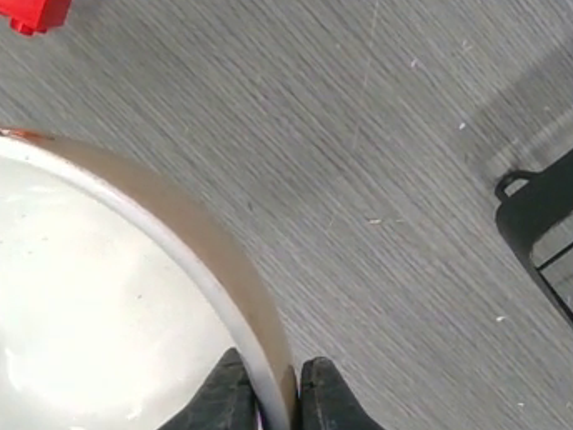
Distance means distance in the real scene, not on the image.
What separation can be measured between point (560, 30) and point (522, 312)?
12.8 cm

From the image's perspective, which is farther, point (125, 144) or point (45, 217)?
point (125, 144)

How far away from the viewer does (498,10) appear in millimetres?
305

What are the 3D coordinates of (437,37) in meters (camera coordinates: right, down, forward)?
(0.063, -0.074, 0.309)

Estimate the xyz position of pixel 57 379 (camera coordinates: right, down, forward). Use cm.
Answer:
(-5.6, 4.0, 17.3)

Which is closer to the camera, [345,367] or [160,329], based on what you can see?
[160,329]

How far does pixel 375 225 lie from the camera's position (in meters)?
0.333

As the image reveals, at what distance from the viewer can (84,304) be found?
169 millimetres

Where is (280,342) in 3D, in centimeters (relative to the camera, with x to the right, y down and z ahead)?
(-0.1, 2.2, 12.2)

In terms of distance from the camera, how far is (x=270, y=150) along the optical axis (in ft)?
1.068

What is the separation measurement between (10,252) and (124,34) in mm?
175

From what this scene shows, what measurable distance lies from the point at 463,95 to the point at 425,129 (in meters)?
0.021

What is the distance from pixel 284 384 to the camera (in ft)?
0.373

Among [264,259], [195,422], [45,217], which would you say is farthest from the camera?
[264,259]

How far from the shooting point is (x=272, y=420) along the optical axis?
111 mm

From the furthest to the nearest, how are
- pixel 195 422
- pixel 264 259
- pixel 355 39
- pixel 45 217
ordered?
pixel 264 259 → pixel 355 39 → pixel 45 217 → pixel 195 422

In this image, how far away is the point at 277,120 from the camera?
0.322 metres

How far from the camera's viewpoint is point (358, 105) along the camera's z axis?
31.8 centimetres

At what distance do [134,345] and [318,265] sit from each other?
0.585 ft

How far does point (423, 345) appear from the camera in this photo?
34.9 centimetres

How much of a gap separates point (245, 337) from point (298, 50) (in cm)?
22.3

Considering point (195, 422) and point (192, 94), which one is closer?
point (195, 422)

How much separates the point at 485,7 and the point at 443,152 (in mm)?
62
